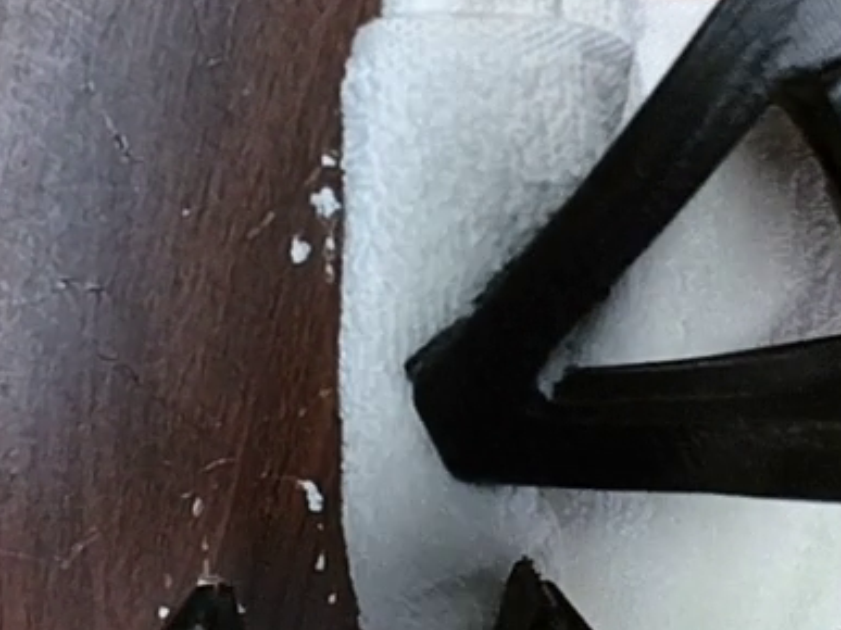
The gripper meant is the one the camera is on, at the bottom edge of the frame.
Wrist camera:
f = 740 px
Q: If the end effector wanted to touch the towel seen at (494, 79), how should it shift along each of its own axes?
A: Right by 1.5 centimetres / up by 6.8 centimetres / forward by 2.7 centimetres.
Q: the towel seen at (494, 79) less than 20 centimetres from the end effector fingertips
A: Yes.
